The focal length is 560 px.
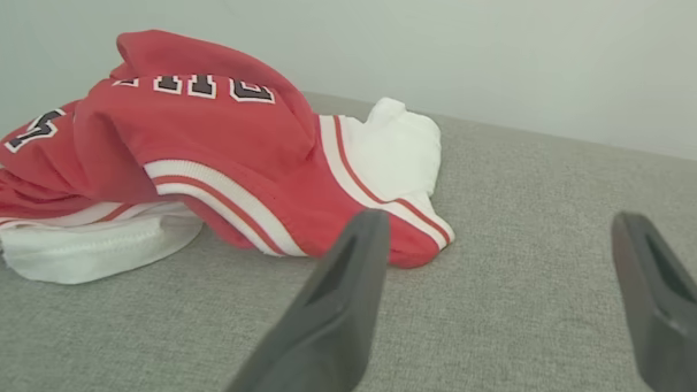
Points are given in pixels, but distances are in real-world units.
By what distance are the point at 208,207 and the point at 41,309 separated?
0.09 metres

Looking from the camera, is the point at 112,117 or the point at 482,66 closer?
the point at 112,117

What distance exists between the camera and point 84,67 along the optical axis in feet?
2.52

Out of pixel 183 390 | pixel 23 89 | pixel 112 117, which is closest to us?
pixel 183 390

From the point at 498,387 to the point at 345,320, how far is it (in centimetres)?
16.4

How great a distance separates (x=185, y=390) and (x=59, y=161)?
0.13 m

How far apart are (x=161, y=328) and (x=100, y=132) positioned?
9.1 centimetres

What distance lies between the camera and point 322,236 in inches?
10.93

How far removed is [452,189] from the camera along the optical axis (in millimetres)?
353

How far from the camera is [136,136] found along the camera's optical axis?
10.63 inches

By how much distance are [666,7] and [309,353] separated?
2.005 ft

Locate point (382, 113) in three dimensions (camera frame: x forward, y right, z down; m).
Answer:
(0.403, 0.025, -0.059)

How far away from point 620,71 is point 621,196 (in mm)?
292

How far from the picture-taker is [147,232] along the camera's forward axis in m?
0.29

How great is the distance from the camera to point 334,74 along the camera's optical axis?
0.68 meters

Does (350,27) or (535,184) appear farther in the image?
(350,27)

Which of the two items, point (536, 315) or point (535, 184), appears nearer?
point (536, 315)

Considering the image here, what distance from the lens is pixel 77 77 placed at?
77.9 cm

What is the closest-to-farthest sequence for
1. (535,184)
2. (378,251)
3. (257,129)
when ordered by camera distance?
(378,251) → (257,129) → (535,184)

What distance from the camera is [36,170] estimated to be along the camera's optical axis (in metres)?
0.30

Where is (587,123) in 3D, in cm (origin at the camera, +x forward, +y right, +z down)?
(61.6, 28.0, -8.7)

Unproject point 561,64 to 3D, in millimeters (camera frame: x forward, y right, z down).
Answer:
(595, 238, -150)

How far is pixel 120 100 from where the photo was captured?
0.28 metres
